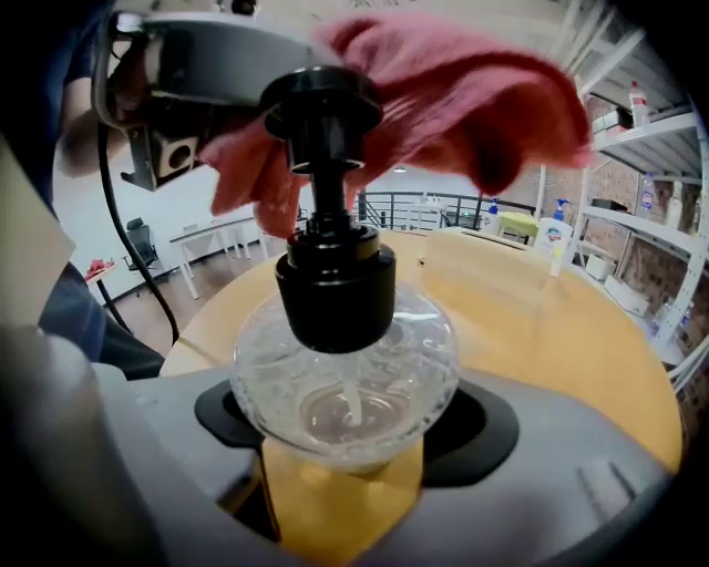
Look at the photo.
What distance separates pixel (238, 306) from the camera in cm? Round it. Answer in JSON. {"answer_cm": 25}
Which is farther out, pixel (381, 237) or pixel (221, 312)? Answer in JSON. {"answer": "pixel (381, 237)"}
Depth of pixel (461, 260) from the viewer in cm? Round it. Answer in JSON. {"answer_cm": 27}
